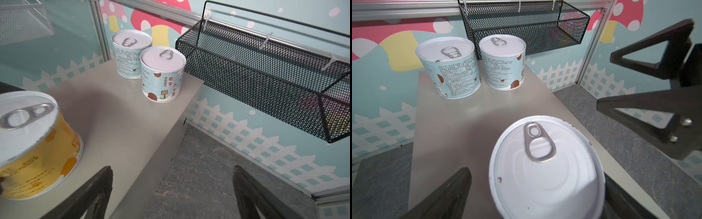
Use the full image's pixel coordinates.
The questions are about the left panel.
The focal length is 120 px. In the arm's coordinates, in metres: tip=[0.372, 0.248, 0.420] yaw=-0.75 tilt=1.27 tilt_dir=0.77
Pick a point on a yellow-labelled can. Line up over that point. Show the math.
Yellow-labelled can: at (34, 141)
Spot straight below the gripper: (162, 194)
Offset right in the picture ~ -0.106 m
Offset up in the picture ~ 0.017 m
Picture right, in the arm's axes = (cos(yaw), sin(yaw)) = (cos(-0.75), sin(-0.75)) = (0.732, -0.682)
Picture up, in the arm's axes = (-sin(yaw), cos(yaw)) = (0.682, 0.732)
Move = offset right * picture right + offset up * picture up = -0.106 * (0.732, -0.682) + 0.017 * (0.682, 0.732) = (-0.066, 0.085) m
Goal = tip + move = (0.372, 0.248) + (-0.066, 0.085) = (0.306, 0.333) m
Length of the move = sqrt((-0.066)**2 + 0.085**2) = 0.108 m
Lined up before the move (within 0.02 m)? 0.108 >= 0.02, so no
